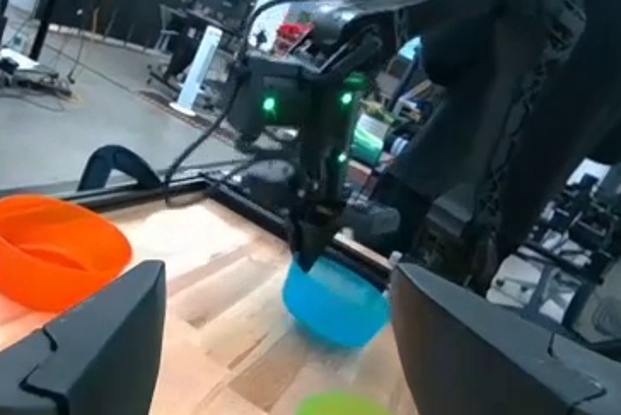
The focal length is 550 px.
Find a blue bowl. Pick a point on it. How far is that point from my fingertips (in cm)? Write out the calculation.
Where the fingertips would meet: at (288, 290), depth: about 11.0 cm
Blue bowl: at (333, 301), depth: about 54.2 cm
Ahead = object depth - fingertip depth = 54.2 - 11.0 = 43.2 cm
Right of the fingertips: about 8.4 cm
Down from the fingertips: about 8.6 cm
Straight-line distance = sqrt(ahead^2 + right^2 + down^2) = sqrt(43.2^2 + 8.4^2 + 8.6^2) = 44.8 cm
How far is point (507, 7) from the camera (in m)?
0.524
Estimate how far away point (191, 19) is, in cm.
530.7
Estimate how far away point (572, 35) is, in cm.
53.0
